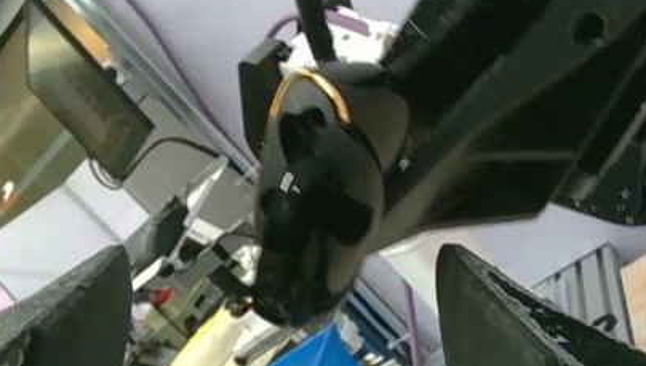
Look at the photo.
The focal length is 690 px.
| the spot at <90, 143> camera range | 96.7 centimeters |
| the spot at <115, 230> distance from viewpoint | 386.0 centimeters |
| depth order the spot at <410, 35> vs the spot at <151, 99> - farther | The spot at <151, 99> |
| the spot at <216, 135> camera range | 90.9 centimeters |
